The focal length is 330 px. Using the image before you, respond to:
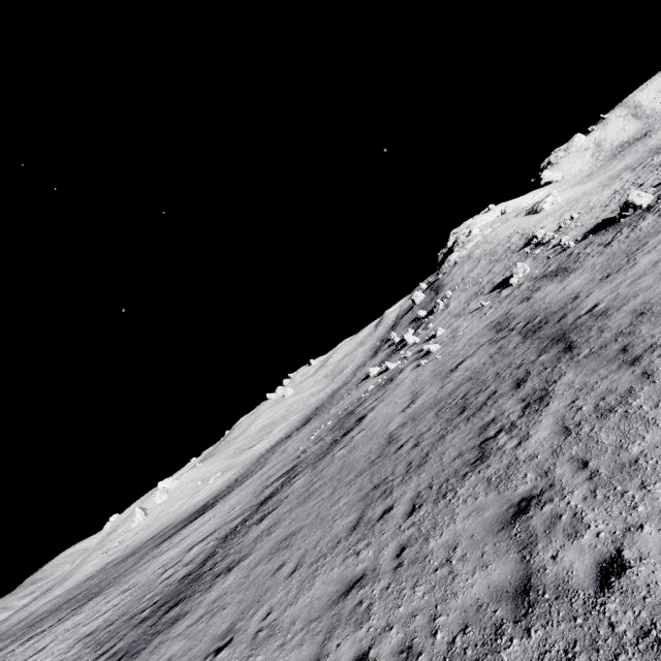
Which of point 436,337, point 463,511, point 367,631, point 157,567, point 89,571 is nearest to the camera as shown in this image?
point 367,631

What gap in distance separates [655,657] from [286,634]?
6.72m

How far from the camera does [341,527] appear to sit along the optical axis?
1024 centimetres

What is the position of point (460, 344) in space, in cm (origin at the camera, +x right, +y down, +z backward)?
(981, 106, -2502)

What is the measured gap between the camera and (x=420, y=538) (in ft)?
23.8

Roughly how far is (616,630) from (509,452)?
4559mm

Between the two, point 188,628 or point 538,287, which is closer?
point 188,628

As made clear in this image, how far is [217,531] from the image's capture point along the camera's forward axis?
20.6 metres

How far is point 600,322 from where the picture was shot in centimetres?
1161

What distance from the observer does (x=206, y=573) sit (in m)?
14.6

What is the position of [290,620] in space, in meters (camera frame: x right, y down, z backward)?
(-0.92, 6.69, -7.63)

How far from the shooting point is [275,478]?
24.5 m

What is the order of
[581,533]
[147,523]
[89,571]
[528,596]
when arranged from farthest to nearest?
[147,523] → [89,571] → [581,533] → [528,596]

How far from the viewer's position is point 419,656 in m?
4.83

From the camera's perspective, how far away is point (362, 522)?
9680 mm

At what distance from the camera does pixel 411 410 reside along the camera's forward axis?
1717 centimetres

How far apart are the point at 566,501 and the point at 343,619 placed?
4.79 metres

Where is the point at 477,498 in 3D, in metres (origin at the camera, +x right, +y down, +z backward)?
(3.23, 3.68, -7.25)

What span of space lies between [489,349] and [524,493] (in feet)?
42.2

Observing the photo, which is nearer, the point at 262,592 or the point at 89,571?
the point at 262,592

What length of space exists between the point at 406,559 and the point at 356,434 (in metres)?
13.5

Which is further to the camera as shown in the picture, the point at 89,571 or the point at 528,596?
the point at 89,571

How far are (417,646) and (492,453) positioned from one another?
15.7 feet
